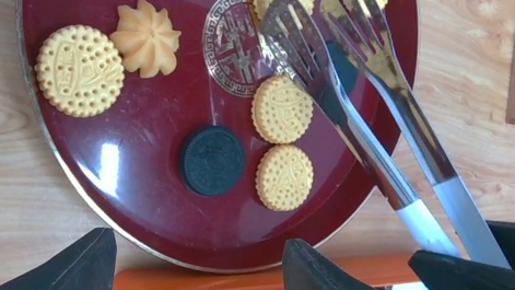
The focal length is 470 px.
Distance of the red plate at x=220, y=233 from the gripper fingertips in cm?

about 18.1 cm

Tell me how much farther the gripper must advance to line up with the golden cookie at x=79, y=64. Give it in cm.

about 12.8 cm

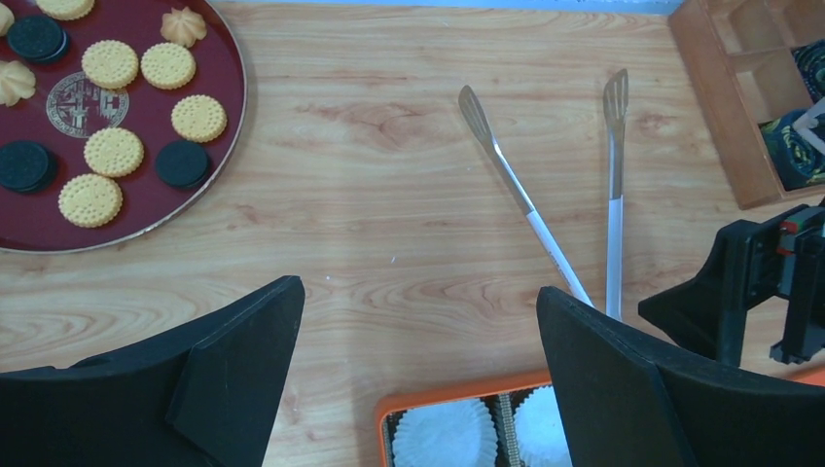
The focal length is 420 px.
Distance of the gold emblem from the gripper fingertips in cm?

about 42.8 cm

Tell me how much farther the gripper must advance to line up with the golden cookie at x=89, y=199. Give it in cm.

about 17.5 cm

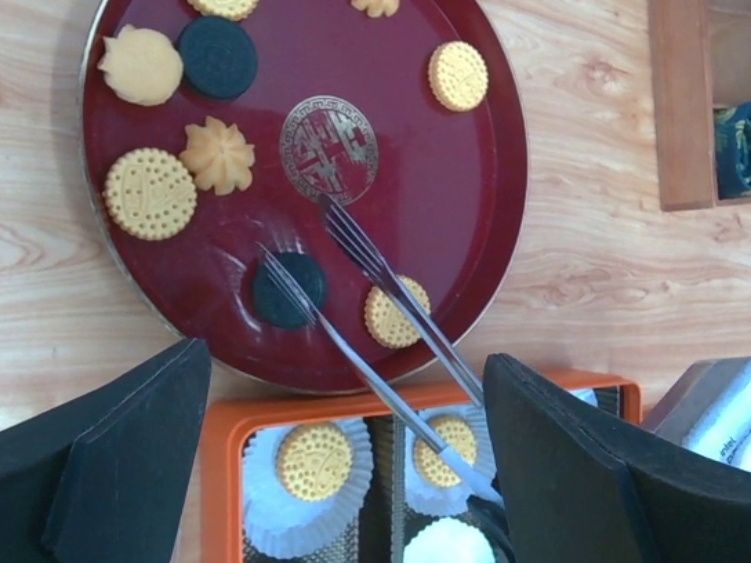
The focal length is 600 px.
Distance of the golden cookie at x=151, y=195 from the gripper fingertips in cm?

about 20.9 cm

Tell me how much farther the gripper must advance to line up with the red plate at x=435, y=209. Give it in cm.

about 23.2 cm

